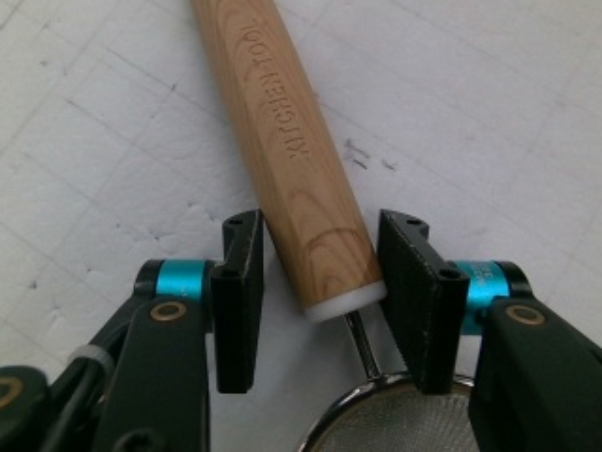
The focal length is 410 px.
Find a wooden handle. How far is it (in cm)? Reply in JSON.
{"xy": [305, 196], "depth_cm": 8.8}
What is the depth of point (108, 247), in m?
0.112
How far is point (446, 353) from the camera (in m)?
0.071
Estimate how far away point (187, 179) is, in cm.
11.4
